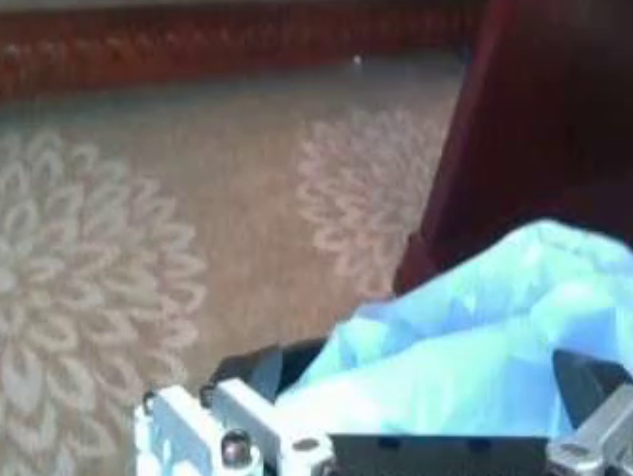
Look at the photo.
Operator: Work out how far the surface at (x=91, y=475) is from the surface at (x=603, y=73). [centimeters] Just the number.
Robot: 74.3
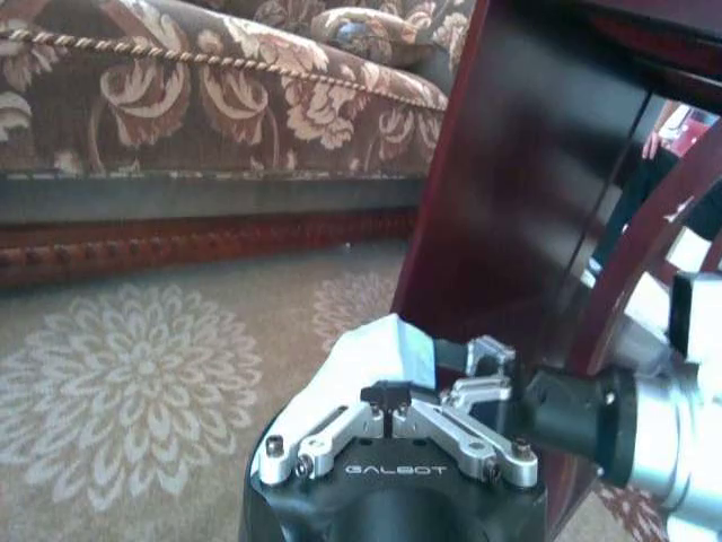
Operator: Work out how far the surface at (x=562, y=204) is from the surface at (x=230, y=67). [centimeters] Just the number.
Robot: 98.4
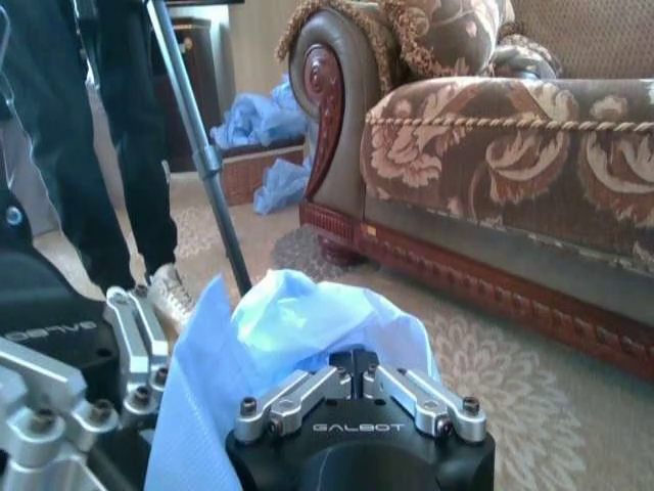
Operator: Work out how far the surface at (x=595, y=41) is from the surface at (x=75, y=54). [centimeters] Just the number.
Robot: 153.3
